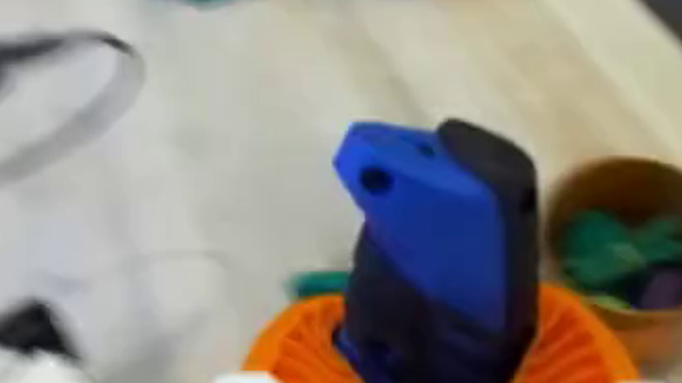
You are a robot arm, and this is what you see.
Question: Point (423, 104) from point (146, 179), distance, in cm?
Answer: My estimate is 27 cm.

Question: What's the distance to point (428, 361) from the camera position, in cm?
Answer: Somewhere near 17 cm.

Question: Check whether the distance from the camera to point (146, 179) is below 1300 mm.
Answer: yes

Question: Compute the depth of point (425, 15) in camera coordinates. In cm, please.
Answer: Point (425, 15) sits about 82 cm away.

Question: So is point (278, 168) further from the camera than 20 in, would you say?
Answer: yes

